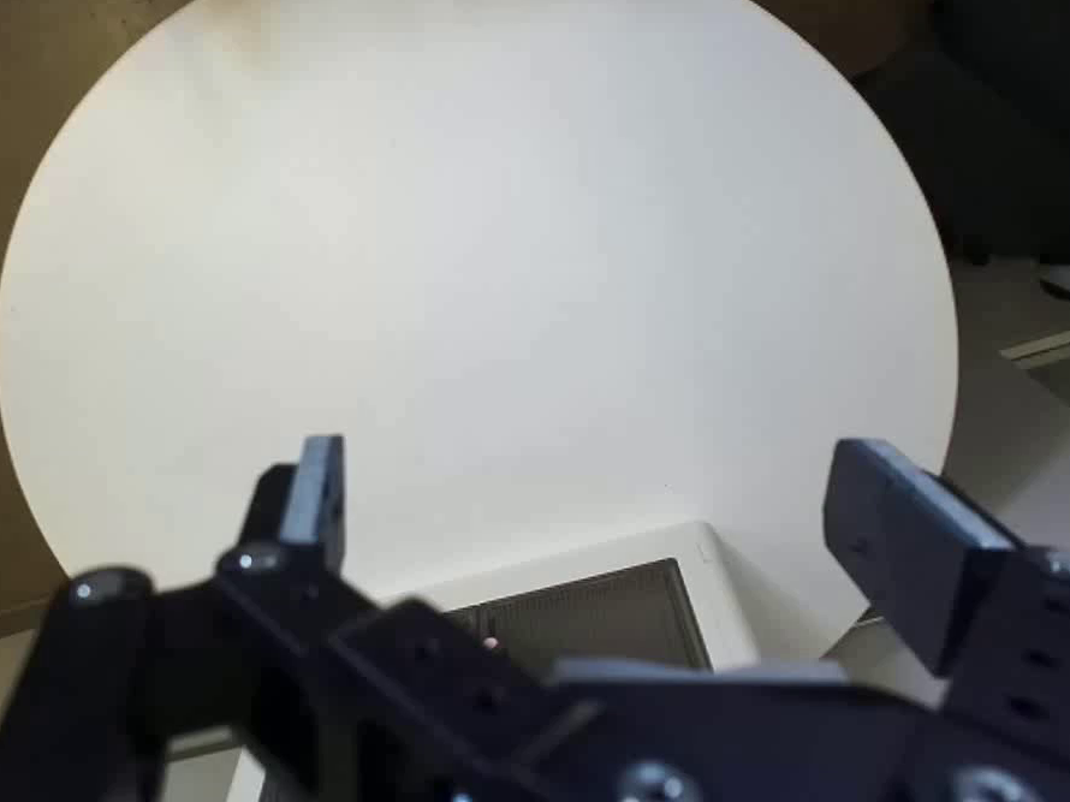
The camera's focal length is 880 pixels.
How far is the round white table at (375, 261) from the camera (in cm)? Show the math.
Physical span ≈ 85.1 cm
Opposite edges: (19, 212), (956, 341)
Apparent span = sqrt((956 - 19)^2 + (341 - 212)^2) = 946 px
Depth = focal length * physical span / apparent span = 880 * 85.1 / 946 = 79.2 cm
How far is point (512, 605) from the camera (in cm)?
85.9
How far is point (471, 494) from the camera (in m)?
0.894
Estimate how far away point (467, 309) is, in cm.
80.8
